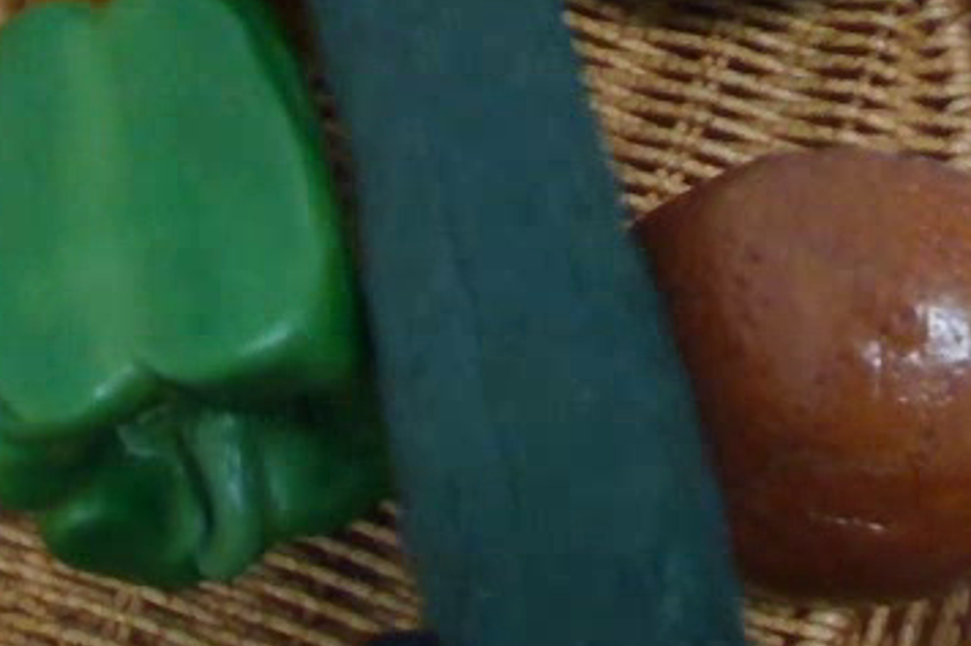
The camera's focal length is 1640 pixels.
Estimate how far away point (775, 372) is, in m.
0.217
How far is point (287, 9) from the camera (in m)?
0.265
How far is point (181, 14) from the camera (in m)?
0.243
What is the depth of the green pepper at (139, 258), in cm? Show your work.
Real size ~ 8.9 cm
Edge pixels: (81, 2), (212, 579)
Size in pixels = sqrt((212 - 81)**2 + (579 - 2)**2) = 592 px
Depth = focal length * real size / size in pixels = 1640 * 8.9 / 592 = 24.7 cm
